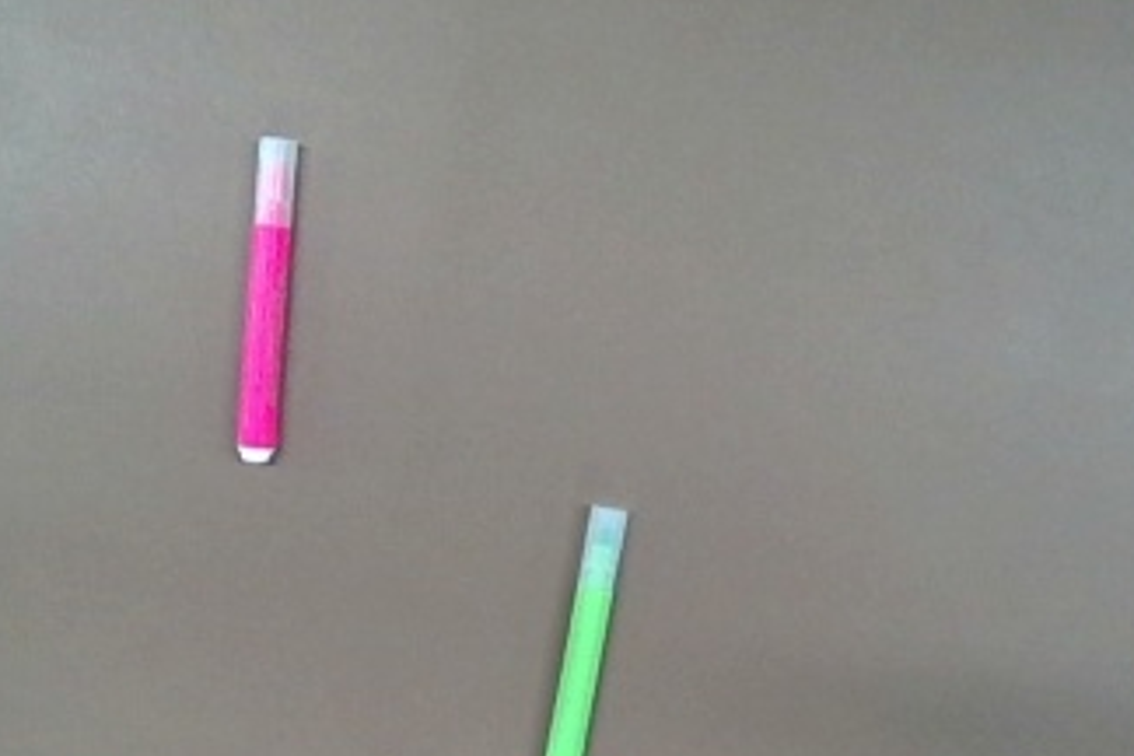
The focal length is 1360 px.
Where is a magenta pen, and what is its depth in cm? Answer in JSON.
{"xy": [274, 155], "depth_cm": 55.9}
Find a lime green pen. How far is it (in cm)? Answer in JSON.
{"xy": [603, 540], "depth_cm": 57.8}
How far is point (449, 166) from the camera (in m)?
0.56
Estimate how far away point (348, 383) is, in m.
0.57
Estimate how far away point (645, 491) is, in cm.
57.8
